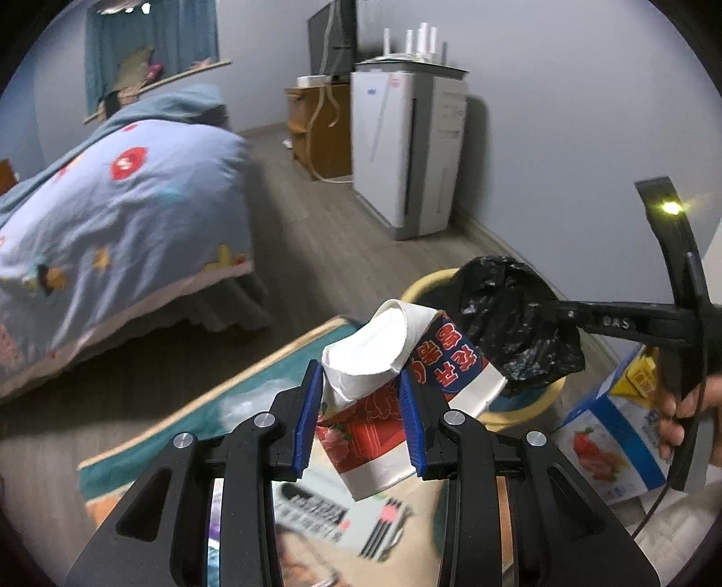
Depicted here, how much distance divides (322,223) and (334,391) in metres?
0.980

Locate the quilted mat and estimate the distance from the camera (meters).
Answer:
(171, 419), 0.273 meters

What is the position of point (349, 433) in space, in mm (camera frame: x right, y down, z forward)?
(-6, 60, 114)

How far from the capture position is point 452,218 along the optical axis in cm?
101.2

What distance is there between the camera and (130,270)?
32.8 centimetres

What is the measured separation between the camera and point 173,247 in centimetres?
33.4

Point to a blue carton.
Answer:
(603, 438)

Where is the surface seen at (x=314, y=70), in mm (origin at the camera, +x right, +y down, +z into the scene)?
(-287, -1400, 1261)

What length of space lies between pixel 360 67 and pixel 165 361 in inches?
43.37

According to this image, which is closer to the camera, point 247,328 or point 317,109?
point 247,328

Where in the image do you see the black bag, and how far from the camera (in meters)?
(515, 321), 0.223 meters

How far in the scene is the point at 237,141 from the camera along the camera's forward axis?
37.5 cm

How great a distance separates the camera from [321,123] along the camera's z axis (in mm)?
1103

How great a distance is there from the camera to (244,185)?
394mm

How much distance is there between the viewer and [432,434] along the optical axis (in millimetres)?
71

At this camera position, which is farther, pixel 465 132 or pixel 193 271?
pixel 465 132

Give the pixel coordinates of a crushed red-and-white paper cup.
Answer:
[392,384]

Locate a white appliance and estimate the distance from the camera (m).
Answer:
[406,150], 0.716 m

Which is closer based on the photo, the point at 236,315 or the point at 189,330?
the point at 236,315

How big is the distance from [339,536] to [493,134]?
3.222ft

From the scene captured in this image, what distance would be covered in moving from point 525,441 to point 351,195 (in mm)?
1251

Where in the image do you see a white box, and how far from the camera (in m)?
(324, 533), 0.181 m

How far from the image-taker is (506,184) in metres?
0.731
